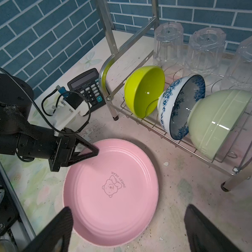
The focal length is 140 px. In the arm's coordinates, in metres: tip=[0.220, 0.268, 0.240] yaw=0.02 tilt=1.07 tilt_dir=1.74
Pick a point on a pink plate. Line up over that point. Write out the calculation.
Pink plate: at (111, 187)
Going straight down, the gripper lands at: (155, 226)
Offset right in the picture ≈ -0.090 m
Offset up in the picture ≈ 0.070 m
Picture right, in the arm's axes = (cos(yaw), sin(yaw)) = (cos(0.02), sin(0.02)) = (1.000, 0.020)
Picture up, in the arm's axes = (-sin(yaw), cos(yaw)) = (-0.020, 1.000)
Move = offset right × picture right + offset up × picture up = -0.090 × (1.000, 0.020) + 0.070 × (-0.020, 1.000) = (-0.091, 0.068) m
Target = tip + move = (0.220, 0.268) + (-0.091, 0.068) = (0.129, 0.336) m
Distance to move = √((-0.091)² + 0.068²) = 0.114 m
Already lined up (within 0.02 m)? 0.114 ≥ 0.02, so no
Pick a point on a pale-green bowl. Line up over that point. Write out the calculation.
Pale-green bowl: at (215, 119)
Going straight down, the gripper lands at: (155, 226)
Offset right in the picture ≈ 0.114 m
Offset up in the picture ≈ 0.117 m
Picture right, in the arm's axes = (cos(yaw), sin(yaw)) = (cos(0.02), sin(0.02)) = (1.000, 0.020)
Picture up, in the arm's axes = (-sin(yaw), cos(yaw)) = (-0.020, 1.000)
Move = offset right × picture right + offset up × picture up = 0.114 × (1.000, 0.020) + 0.117 × (-0.020, 1.000) = (0.112, 0.119) m
Target = tip + move = (0.220, 0.268) + (0.112, 0.119) = (0.332, 0.387) m
Distance to move = √(0.112² + 0.119²) = 0.163 m
Already lined up (within 0.02 m)? 0.163 ≥ 0.02, so no
